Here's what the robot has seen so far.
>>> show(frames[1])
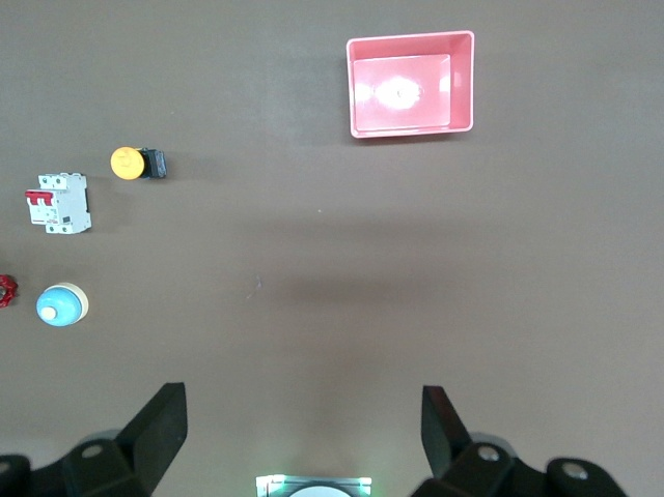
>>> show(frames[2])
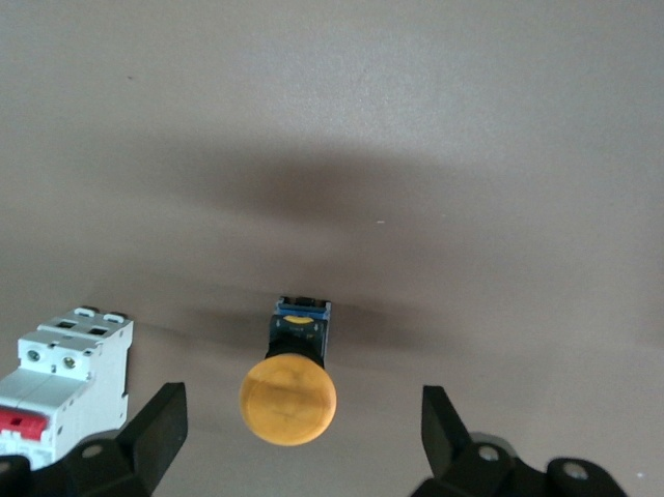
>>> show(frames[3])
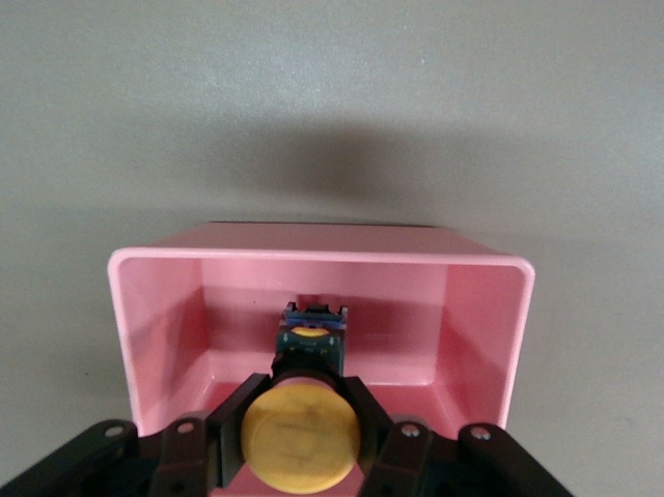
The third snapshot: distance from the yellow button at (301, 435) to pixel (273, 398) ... 1.5 cm.
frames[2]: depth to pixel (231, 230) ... 22.1 cm.
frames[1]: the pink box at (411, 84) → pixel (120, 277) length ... 50.0 cm.
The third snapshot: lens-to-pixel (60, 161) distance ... 19.6 cm.
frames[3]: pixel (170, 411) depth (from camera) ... 17.7 cm.
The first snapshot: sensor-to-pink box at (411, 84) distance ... 52.7 cm.
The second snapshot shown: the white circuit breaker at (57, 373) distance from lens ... 19.8 cm.
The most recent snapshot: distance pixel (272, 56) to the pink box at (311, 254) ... 10.4 cm.
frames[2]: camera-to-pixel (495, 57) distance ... 19.4 cm.
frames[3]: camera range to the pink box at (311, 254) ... 13.8 cm.
